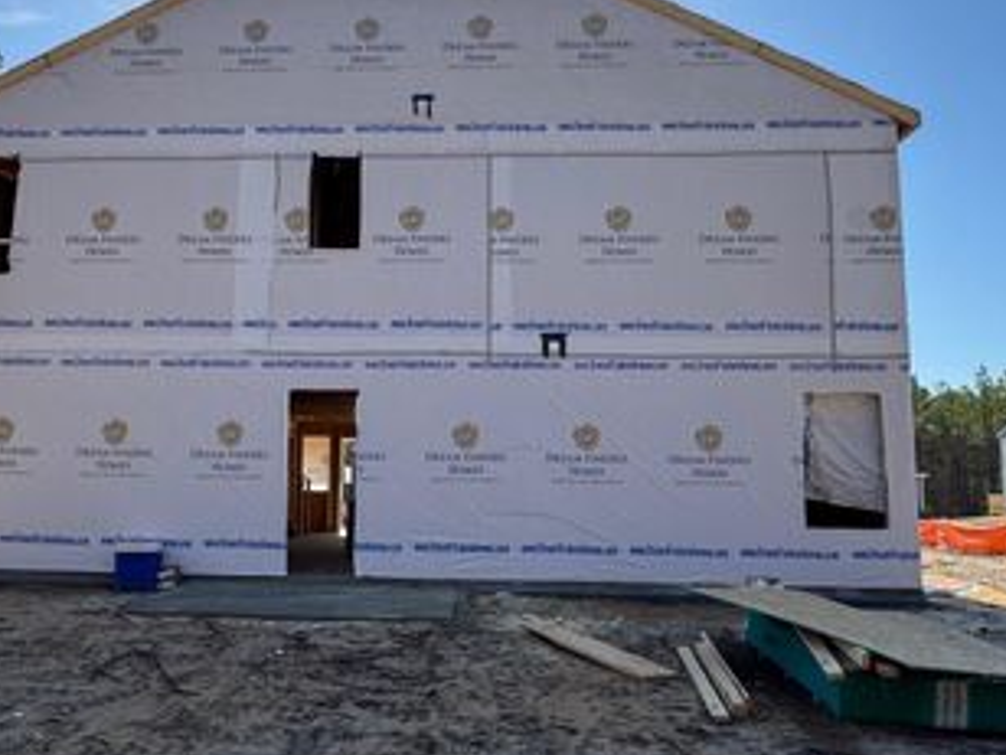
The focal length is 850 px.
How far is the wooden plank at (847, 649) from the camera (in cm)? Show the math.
Opposite edges: (827, 633), (871, 669)
Real span: about 39.2 cm
Span in pixels = sqrt((871 - 827)^2 + (669 - 633)^2) = 57 px
Depth = focal length * real span / span in pixels = 850 * 39.2 / 57 = 584.6 cm
